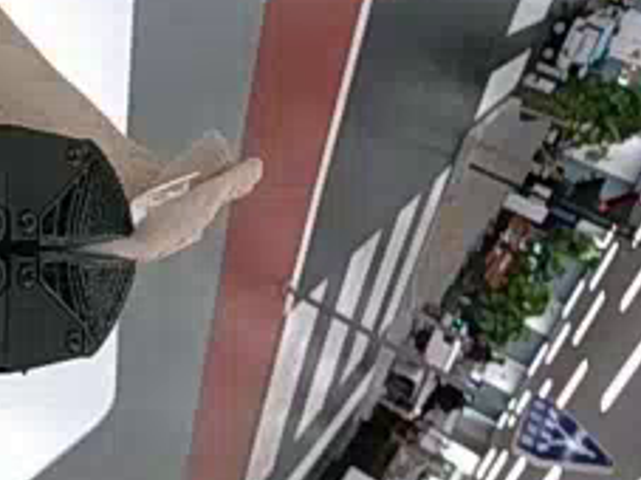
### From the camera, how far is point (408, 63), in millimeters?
3997 mm

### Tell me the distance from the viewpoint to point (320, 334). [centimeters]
498.5 cm

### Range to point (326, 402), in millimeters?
6342 mm

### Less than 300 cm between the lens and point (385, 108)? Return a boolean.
false

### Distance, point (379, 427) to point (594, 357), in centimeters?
348.3 cm

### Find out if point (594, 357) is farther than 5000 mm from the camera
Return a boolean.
true

